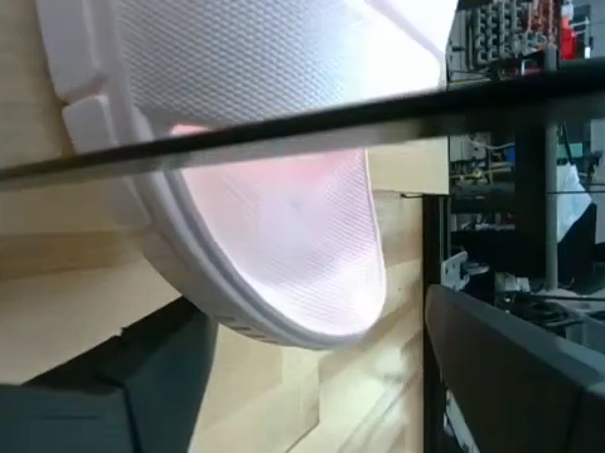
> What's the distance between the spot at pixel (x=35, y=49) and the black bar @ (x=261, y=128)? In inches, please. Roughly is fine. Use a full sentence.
Going straight from the spot at pixel (x=35, y=49) to the black bar @ (x=261, y=128) covers 4 inches.
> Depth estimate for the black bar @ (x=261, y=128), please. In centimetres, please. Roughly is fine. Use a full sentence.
The distance between the lens and the black bar @ (x=261, y=128) is 6 centimetres.
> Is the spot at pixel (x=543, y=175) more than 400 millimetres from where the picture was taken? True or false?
true
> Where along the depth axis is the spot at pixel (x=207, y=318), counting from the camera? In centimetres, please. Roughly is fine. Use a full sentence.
Relative to the camera, the spot at pixel (x=207, y=318) sits at a depth of 9 centimetres.
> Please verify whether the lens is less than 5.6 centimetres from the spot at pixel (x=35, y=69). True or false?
false
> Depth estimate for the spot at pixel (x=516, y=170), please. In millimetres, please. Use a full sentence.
Seen from the camera, the spot at pixel (x=516, y=170) lies at a depth of 784 millimetres.
